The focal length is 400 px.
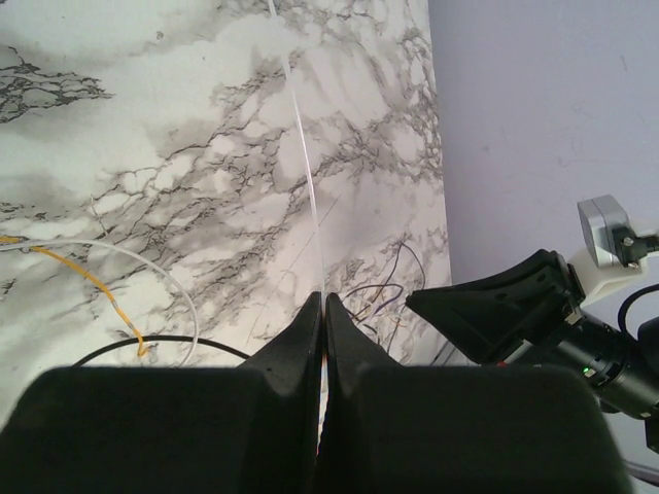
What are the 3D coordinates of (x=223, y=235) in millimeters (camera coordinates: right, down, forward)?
(-77, -10, 294)

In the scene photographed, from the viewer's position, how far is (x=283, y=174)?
0.349 meters

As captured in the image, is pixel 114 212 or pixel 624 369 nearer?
pixel 114 212

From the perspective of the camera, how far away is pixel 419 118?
606mm

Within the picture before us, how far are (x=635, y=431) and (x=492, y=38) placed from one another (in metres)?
0.719

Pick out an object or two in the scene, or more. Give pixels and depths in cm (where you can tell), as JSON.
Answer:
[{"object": "zip tie", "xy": [307, 165]}, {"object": "marble table", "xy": [124, 124], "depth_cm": 23.2}]

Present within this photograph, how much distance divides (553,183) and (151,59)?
65.3cm

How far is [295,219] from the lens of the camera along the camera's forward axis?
0.362 metres

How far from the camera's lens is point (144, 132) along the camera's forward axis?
0.242 meters

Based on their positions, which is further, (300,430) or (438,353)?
(438,353)

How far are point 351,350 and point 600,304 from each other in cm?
76.8

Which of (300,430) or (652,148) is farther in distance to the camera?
(652,148)

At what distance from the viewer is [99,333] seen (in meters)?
0.221

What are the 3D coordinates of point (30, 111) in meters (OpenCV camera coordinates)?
(-0.145, -0.066, 0.194)

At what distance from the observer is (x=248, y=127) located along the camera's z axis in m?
0.315

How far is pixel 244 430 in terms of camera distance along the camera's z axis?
0.106ft

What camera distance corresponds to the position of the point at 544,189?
0.688 metres

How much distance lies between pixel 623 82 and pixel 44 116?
72.5 cm
